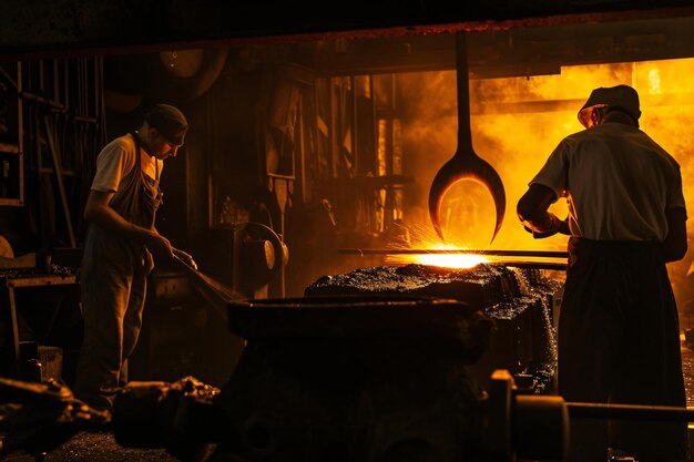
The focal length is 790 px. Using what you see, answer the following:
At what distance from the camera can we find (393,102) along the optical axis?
15352 mm

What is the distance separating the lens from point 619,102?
393 cm

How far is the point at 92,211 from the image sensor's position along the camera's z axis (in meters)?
4.89

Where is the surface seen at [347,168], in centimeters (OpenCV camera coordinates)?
(1, -98, 1246)

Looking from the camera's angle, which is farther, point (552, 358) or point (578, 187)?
point (552, 358)

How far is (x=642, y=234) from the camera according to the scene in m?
3.64

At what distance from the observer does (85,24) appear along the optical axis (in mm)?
3104

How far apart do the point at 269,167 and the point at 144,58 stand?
1.99 m

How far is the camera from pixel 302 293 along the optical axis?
10203mm

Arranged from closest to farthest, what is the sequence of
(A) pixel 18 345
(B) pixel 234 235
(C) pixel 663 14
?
1. (C) pixel 663 14
2. (A) pixel 18 345
3. (B) pixel 234 235

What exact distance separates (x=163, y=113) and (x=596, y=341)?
10.1 feet

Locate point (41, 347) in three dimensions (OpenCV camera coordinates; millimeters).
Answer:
(-2166, 826, 5621)

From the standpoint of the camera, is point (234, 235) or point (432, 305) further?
point (234, 235)

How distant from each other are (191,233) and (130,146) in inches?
111

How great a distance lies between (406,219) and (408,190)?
2.49 ft

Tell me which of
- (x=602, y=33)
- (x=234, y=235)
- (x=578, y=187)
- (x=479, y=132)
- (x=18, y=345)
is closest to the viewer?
(x=578, y=187)

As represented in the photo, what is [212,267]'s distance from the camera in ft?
25.6

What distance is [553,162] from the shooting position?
3836mm

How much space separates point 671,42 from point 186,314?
671 centimetres

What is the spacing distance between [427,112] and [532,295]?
10.5m

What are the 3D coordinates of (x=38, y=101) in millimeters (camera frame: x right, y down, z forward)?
(-2677, -1124, 6871)

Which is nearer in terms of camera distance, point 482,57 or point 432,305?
point 432,305

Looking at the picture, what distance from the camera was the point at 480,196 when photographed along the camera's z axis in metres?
17.0
